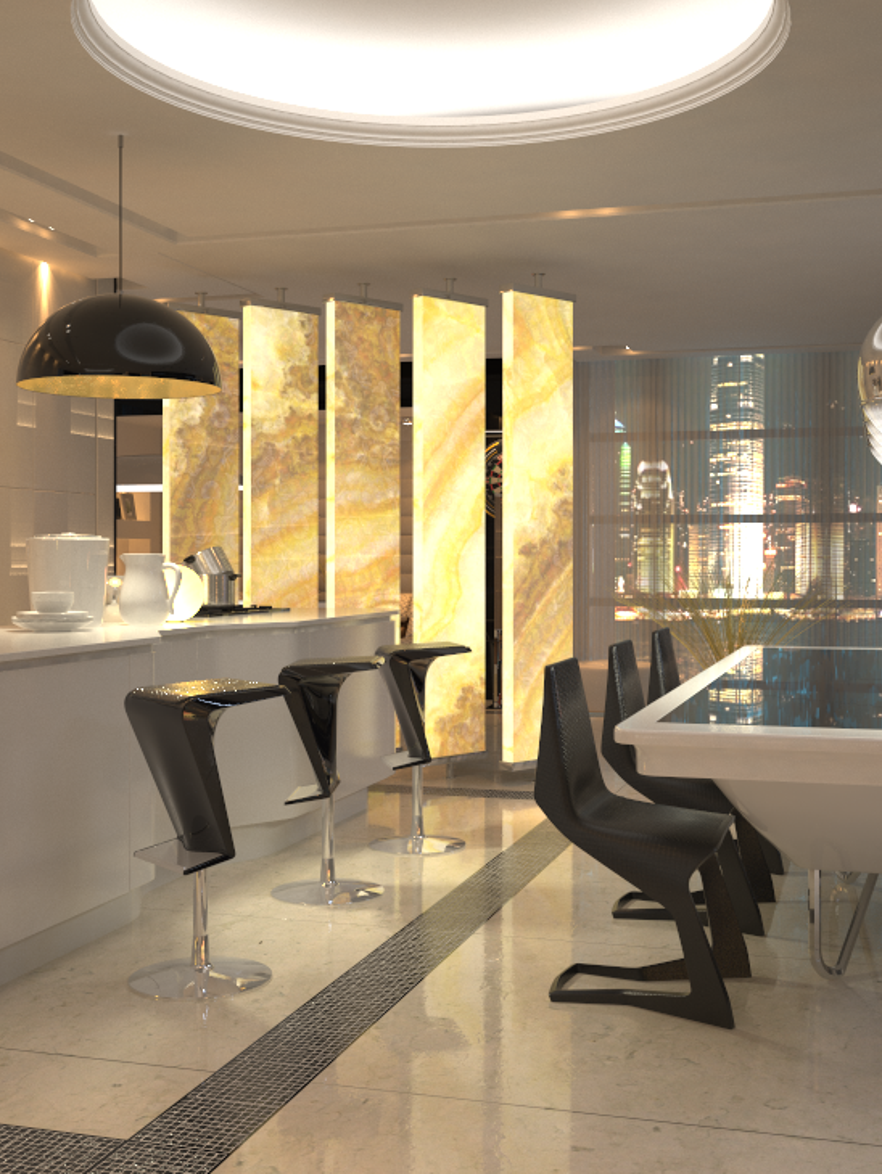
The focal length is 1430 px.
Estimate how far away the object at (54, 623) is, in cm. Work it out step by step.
Edge pixels: (12, 621), (94, 622)
Actual span ~ 27.1 cm
Span in pixels = sqrt((94 - 12)**2 + (622 - 621)**2) = 82 px
Distance = focal length * actual span / span in pixels = 1430 * 27.1 / 82 = 472.6 cm
